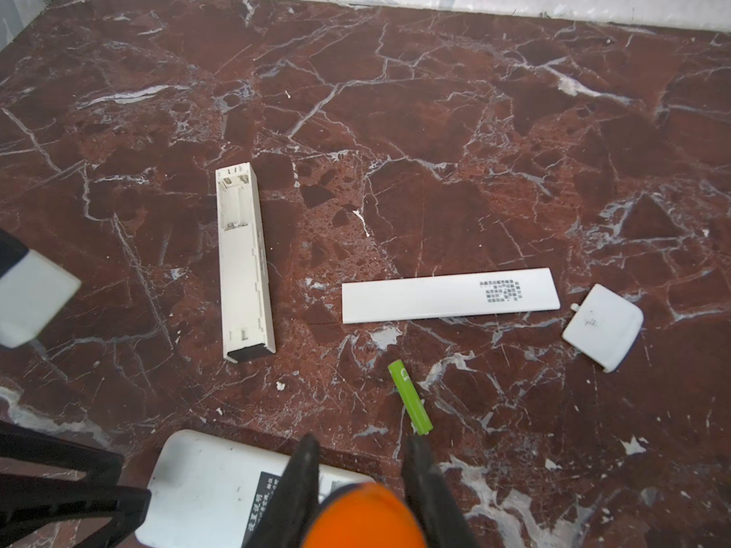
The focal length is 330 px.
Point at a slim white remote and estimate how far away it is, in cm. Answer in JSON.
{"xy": [243, 267], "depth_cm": 23.6}
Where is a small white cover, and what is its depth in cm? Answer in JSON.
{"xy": [603, 327], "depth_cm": 21.6}
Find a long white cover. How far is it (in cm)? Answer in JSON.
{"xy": [450, 295], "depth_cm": 23.5}
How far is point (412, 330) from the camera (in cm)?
23.1
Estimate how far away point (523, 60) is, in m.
0.338
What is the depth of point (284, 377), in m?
0.225
